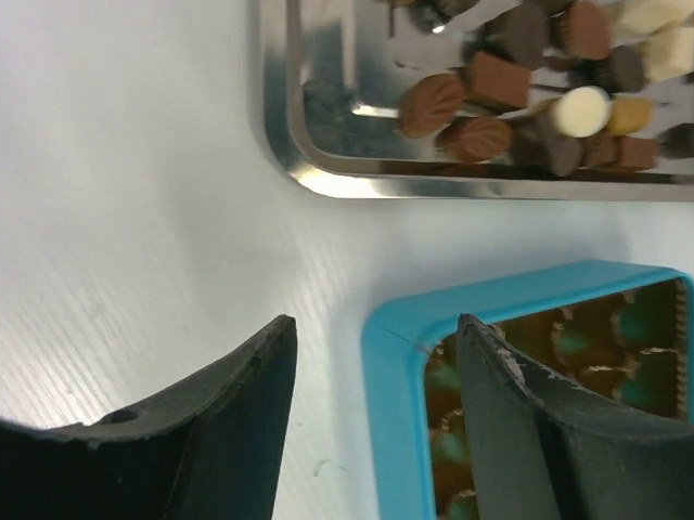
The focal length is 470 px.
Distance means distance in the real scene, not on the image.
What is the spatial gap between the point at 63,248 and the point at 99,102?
5.9 cm

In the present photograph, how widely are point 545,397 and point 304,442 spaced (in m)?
0.179

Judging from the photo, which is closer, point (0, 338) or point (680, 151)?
point (0, 338)

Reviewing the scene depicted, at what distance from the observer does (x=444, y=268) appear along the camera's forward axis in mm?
252

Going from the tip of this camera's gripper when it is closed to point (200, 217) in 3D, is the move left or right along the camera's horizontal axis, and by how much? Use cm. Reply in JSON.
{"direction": "left", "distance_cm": 7.2}

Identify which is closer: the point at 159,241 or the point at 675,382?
the point at 159,241

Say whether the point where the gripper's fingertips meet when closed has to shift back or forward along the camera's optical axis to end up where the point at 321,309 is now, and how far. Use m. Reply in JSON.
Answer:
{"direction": "forward", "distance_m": 0.082}

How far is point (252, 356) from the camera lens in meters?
0.105

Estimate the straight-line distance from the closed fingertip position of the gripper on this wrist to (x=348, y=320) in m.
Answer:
0.088

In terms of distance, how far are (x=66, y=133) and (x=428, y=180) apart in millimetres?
157

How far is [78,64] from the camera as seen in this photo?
7.37 inches

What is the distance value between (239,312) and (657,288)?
22.0 centimetres

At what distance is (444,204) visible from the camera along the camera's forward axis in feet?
0.814

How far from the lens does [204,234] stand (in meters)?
0.209

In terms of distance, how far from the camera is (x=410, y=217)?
0.794 feet

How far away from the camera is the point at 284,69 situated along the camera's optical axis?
0.685 ft

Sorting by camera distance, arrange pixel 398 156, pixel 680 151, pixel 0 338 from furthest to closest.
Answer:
pixel 680 151 > pixel 398 156 > pixel 0 338

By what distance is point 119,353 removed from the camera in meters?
0.202

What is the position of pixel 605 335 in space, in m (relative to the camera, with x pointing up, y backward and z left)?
(-0.040, -0.238, -0.137)

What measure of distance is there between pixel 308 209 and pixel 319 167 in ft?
0.069

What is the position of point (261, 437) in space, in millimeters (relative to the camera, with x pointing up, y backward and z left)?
(-38, -102, 18)

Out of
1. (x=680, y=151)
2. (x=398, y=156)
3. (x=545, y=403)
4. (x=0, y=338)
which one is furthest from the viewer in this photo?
(x=680, y=151)

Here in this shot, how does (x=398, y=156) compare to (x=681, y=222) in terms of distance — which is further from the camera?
(x=681, y=222)

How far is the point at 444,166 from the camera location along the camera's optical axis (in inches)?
9.58

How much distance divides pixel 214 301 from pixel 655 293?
0.229 m

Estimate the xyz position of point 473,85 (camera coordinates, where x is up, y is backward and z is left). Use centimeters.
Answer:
(8.7, -22.9, -6.3)

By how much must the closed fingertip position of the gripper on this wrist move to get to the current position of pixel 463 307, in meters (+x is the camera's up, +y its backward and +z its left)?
(-0.002, -0.060, -0.044)
